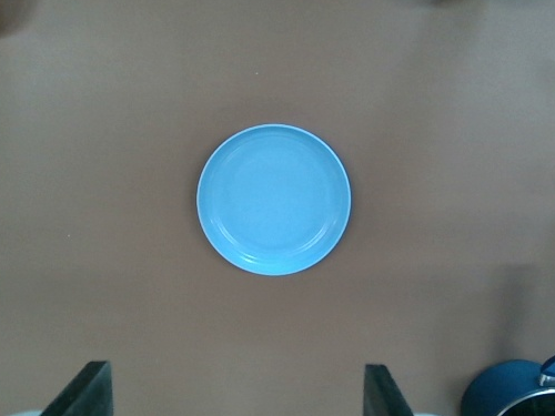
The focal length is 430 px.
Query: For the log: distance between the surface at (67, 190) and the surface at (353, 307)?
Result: around 426 mm
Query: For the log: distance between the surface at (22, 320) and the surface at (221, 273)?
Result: around 298 mm
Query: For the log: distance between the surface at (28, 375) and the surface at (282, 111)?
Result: around 536 mm
